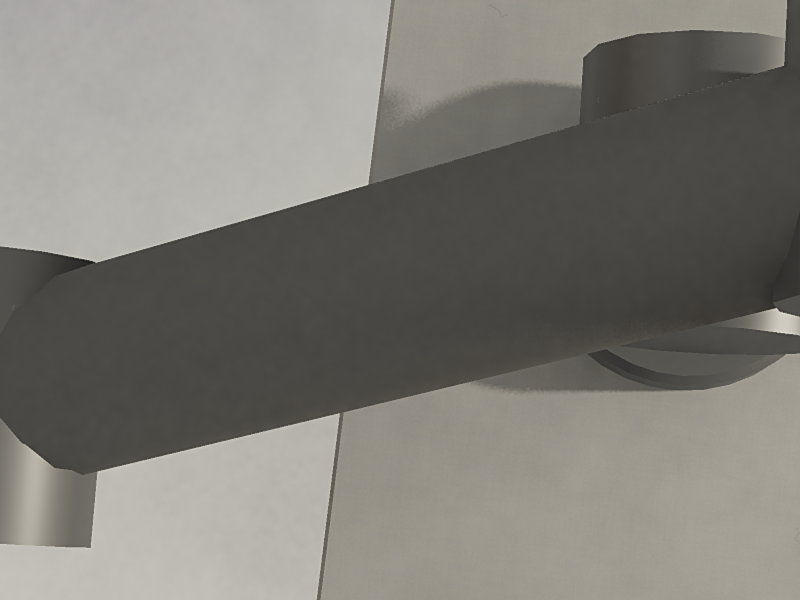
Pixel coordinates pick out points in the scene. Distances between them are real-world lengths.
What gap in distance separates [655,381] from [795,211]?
0.752 ft

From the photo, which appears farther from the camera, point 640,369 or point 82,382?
point 640,369

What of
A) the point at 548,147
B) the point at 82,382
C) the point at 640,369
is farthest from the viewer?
the point at 640,369

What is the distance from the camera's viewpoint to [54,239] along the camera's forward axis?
174.6 centimetres

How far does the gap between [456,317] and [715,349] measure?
0.17 metres

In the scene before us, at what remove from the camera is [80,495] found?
2.436 ft

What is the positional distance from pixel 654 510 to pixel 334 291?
0.825 feet

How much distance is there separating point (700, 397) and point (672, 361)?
0.132ft

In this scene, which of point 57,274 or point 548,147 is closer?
point 548,147

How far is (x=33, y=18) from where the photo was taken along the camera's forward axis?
1773mm

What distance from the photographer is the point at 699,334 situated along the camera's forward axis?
731mm

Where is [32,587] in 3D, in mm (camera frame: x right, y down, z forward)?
(-330, 258, 1707)

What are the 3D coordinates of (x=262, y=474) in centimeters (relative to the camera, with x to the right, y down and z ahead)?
(-12.3, 15.6, 170.6)

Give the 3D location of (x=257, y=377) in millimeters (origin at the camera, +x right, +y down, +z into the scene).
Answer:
(-51, 28, 681)

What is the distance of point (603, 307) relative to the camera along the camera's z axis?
0.64 meters

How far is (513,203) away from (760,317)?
0.12 m

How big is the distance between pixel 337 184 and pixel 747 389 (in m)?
0.92

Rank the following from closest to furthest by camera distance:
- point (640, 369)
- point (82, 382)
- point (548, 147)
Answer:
1. point (548, 147)
2. point (82, 382)
3. point (640, 369)

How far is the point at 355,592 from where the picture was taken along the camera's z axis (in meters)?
0.86

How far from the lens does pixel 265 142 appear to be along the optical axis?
1743 mm

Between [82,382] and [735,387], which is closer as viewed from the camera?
[82,382]

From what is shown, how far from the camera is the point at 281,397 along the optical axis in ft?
2.25

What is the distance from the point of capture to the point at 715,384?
32.66 inches
